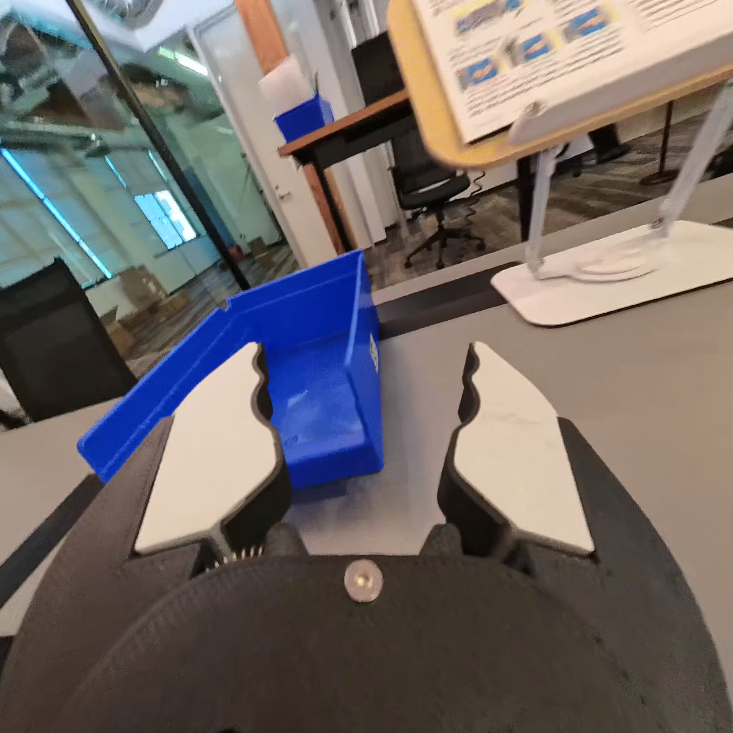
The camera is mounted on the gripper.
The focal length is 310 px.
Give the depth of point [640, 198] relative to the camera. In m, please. 2.283 m
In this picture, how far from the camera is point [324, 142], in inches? 52.5 in
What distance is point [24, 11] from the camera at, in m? 2.023 m
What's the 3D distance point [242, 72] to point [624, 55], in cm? 407.3 cm
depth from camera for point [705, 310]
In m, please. 0.253 m
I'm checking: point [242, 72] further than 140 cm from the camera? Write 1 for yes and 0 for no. 1
